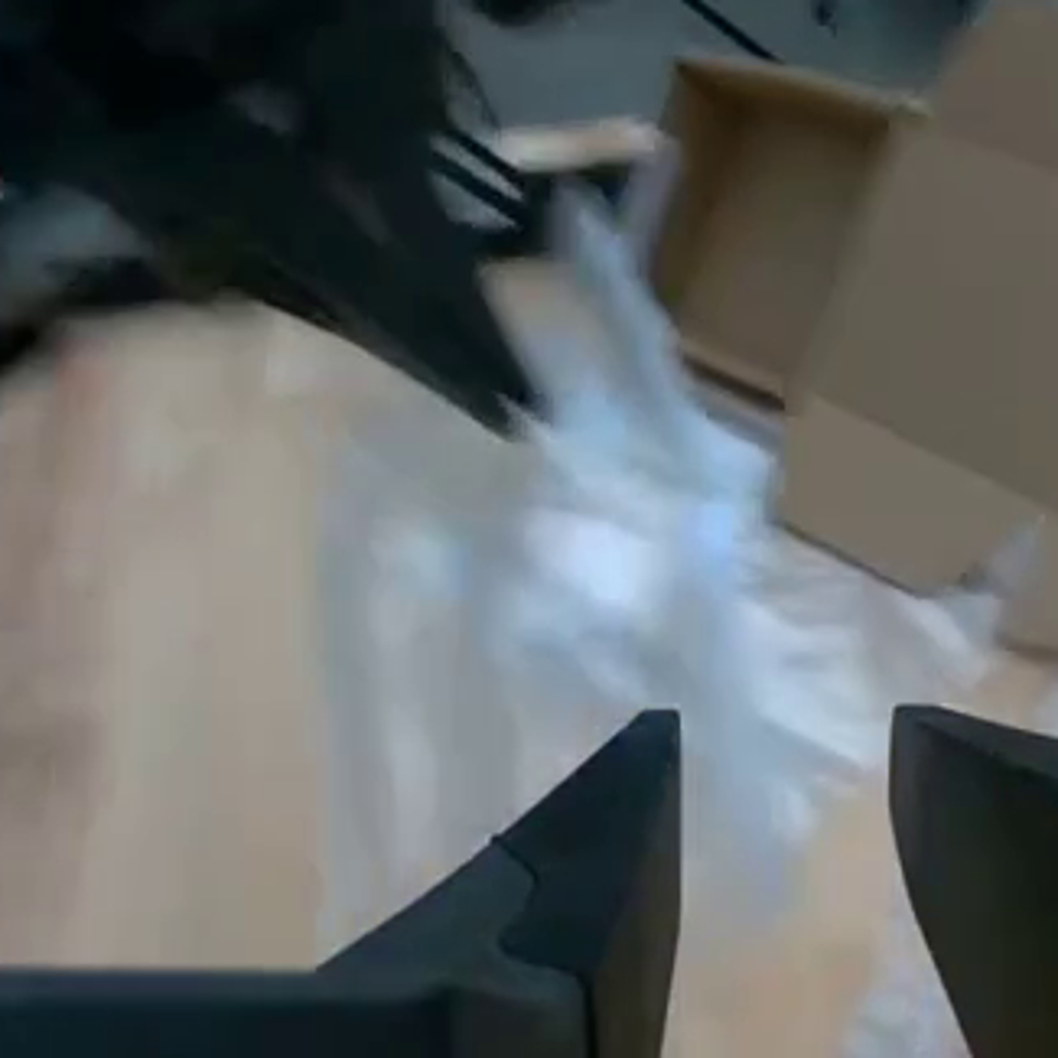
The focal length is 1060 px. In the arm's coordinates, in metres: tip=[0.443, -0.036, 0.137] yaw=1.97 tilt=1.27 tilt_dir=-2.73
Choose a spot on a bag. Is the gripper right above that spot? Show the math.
Bag: at (652, 499)
Going straight down, the gripper lands: below the image
Offset right in the image ~ -0.027 m
Offset up in the image ~ 0.235 m
Image right, in the arm's axes = (cos(yaw), sin(yaw)) = (cos(1.97), sin(1.97)) = (-0.389, 0.921)
Image up, in the arm's axes = (-sin(yaw), cos(yaw)) = (-0.921, -0.389)
Move = offset right * image right + offset up * image up = -0.027 * (-0.389, 0.921) + 0.235 * (-0.921, -0.389) = (-0.206, -0.116) m
New position = tip + move = (0.443, -0.036) + (-0.206, -0.116) = (0.237, -0.152) m
Distance to move = sqrt((-0.206)**2 + (-0.116)**2) = 0.236 m
Lined up (within 0.02 m)? 0.236 >= 0.02, so no
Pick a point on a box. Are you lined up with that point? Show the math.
Box: at (1040, 301)
Going straight down, the gripper lands: below the image
Offset right in the image ~ 0.099 m
Offset up in the image ~ 0.237 m
Image right, in the arm's axes = (cos(yaw), sin(yaw)) = (cos(1.97), sin(1.97)) = (-0.389, 0.921)
Image up, in the arm's axes = (-sin(yaw), cos(yaw)) = (-0.921, -0.389)
Move = offset right * image right + offset up * image up = 0.099 * (-0.389, 0.921) + 0.237 * (-0.921, -0.389) = (-0.257, -0.001) m
New position = tip + move = (0.443, -0.036) + (-0.257, -0.001) = (0.186, -0.037) m
Distance to move = sqrt((-0.257)**2 + (-0.001)**2) = 0.257 m
Lined up (within 0.02 m)? 0.257 >= 0.02, so no
